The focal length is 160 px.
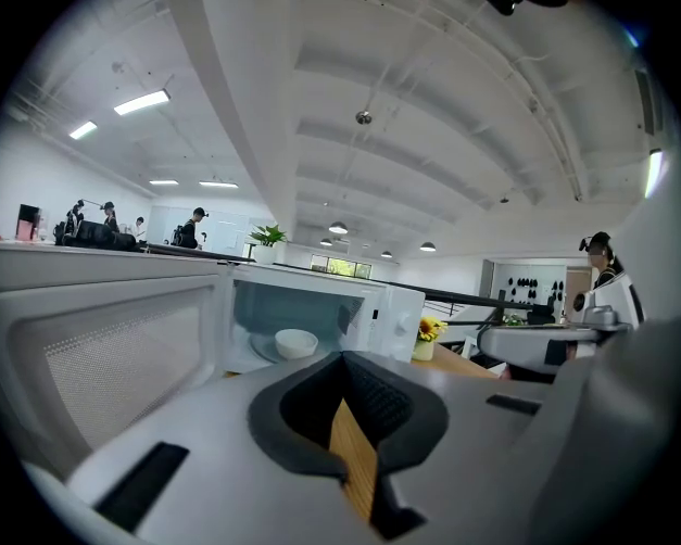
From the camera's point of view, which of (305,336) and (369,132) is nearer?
(305,336)

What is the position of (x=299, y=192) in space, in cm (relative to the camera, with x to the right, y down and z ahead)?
(-121.6, -236.4, 449.8)

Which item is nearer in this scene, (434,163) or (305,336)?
(305,336)

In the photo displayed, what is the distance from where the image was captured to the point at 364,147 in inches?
110.76

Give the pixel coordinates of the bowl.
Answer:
(297, 344)

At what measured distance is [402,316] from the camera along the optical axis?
13.80 inches

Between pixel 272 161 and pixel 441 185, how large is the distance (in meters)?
3.75

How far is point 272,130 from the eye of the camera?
1.65 meters

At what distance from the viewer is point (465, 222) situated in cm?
451.2

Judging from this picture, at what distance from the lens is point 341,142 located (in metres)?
2.69

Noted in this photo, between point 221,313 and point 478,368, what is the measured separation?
2.722 feet

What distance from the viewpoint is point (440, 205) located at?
416.7 centimetres

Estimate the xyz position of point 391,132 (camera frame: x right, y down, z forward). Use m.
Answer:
(0.900, -2.477, 2.327)

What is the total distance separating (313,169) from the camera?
12.278 ft

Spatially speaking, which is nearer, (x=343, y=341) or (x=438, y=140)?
(x=343, y=341)

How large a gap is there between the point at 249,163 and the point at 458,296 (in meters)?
2.50

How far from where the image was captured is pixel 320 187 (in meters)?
4.16

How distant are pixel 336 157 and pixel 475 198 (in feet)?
12.29
